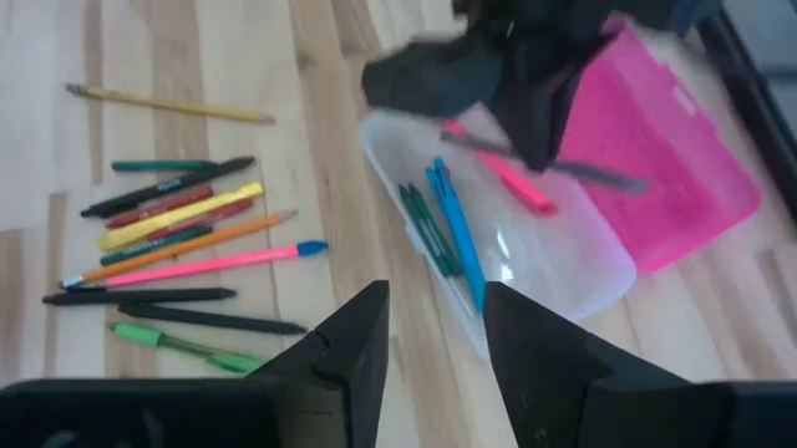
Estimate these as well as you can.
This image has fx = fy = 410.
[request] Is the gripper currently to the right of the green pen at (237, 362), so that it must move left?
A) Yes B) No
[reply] A
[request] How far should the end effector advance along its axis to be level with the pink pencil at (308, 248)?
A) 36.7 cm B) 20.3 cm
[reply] B
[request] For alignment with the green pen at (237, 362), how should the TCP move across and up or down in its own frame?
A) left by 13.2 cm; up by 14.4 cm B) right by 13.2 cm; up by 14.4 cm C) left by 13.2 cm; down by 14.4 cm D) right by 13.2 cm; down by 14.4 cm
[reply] C
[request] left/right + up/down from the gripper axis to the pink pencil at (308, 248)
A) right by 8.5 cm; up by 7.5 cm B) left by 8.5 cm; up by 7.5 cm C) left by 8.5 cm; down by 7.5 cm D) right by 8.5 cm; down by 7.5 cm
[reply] C
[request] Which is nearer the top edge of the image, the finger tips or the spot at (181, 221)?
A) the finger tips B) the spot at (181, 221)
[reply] B
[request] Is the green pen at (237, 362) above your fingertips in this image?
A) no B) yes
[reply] A
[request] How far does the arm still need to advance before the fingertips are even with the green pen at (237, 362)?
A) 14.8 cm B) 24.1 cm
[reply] A
